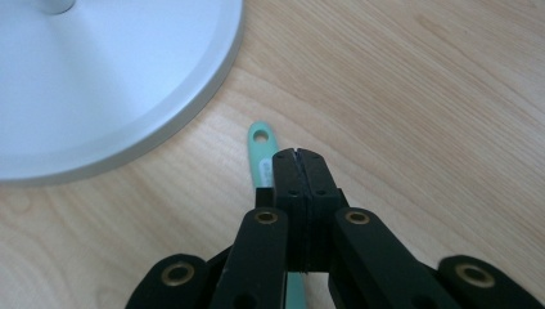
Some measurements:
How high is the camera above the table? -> 132 mm.
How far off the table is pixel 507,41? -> 0 mm.
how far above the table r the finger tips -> 23 mm.
